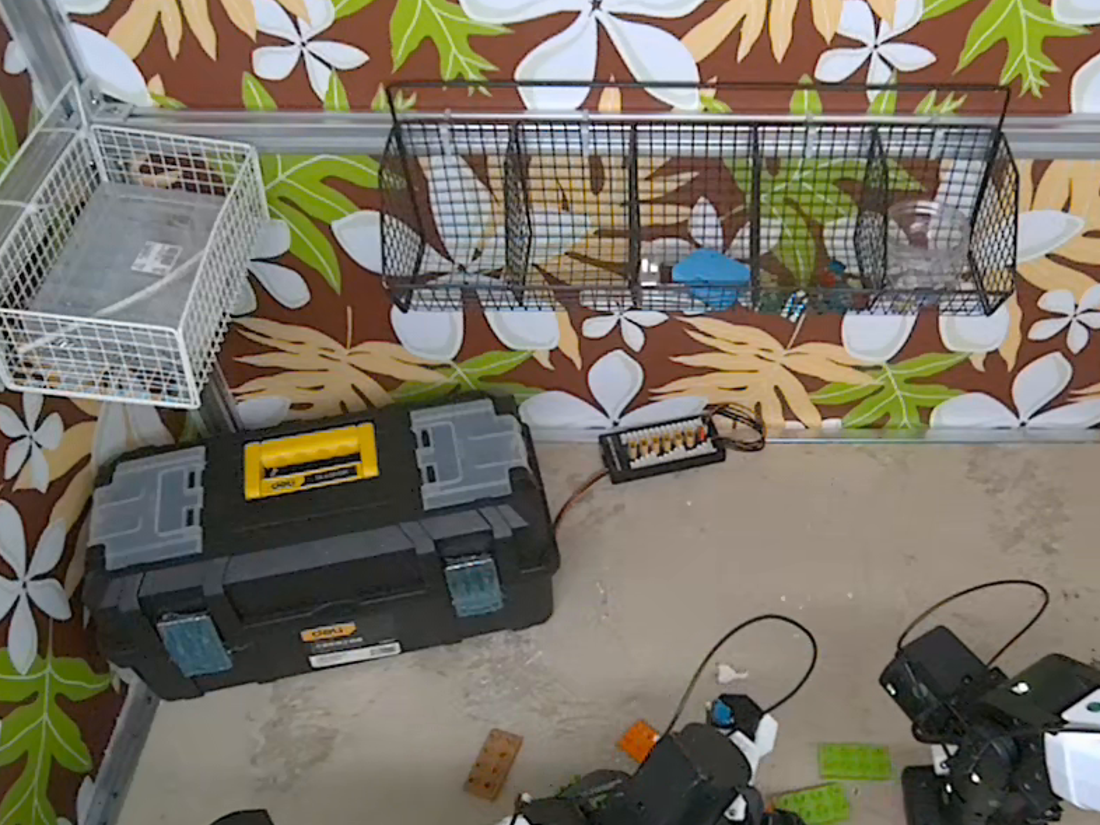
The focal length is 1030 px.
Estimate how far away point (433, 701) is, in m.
1.007
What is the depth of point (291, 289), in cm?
111.1
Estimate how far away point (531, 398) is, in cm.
124.1
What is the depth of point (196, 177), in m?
0.953
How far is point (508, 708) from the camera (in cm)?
100.7
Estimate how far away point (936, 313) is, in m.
1.140
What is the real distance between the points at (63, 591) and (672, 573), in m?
0.587
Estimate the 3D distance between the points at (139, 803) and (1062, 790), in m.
0.802
